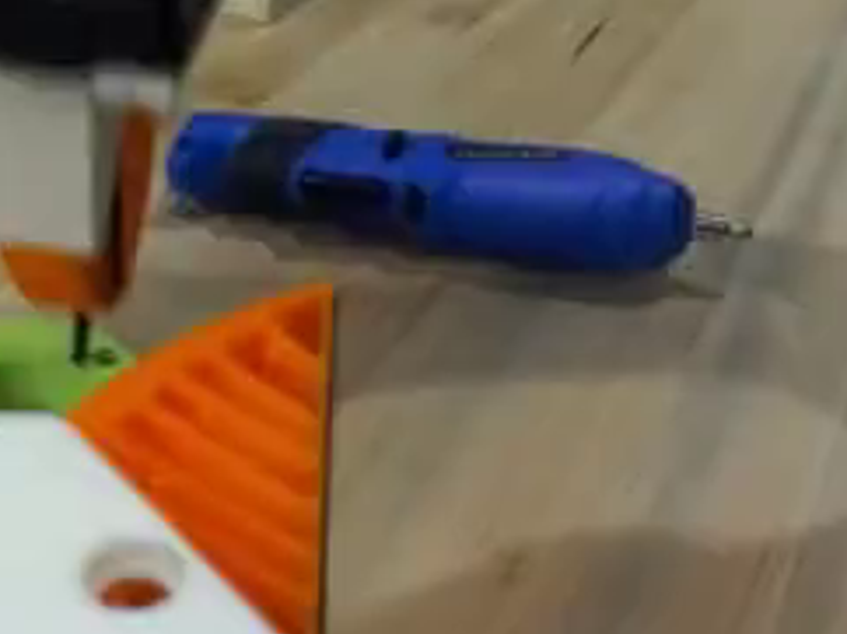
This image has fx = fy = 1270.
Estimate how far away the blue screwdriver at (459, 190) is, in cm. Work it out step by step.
Real size ~ 4.3 cm
Edge pixels: (453, 252), (465, 141)
Apparent size = sqrt((465 - 453)**2 + (252 - 141)**2) = 112 px
Distance from the camera = focal length * real size / apparent size = 1270 * 4.3 / 112 = 48.8 cm
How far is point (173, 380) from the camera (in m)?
0.166
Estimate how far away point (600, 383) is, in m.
0.445
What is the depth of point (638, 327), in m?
0.474
